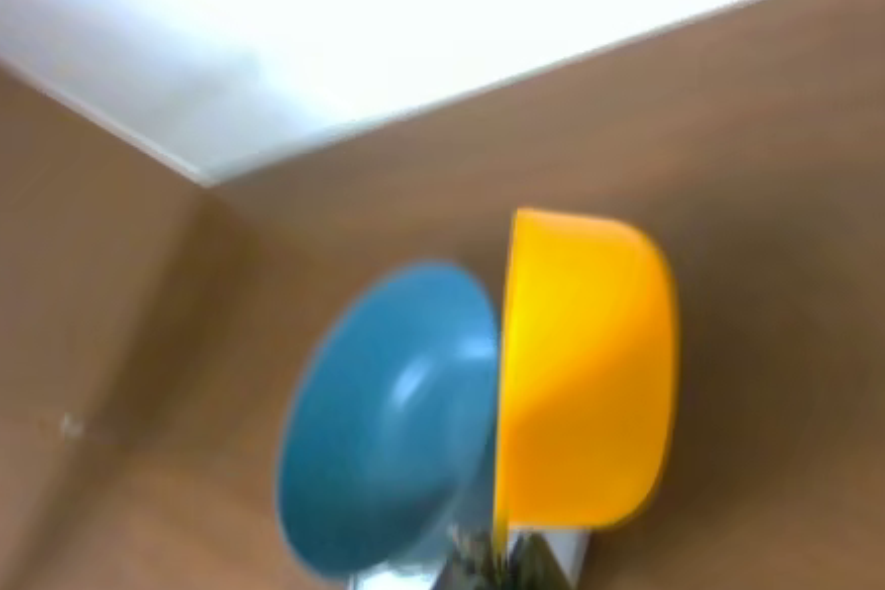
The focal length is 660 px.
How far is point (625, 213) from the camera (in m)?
0.429
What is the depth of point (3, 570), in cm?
84.7
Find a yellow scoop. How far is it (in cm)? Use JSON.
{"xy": [586, 360], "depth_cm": 9.5}
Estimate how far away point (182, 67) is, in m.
0.746
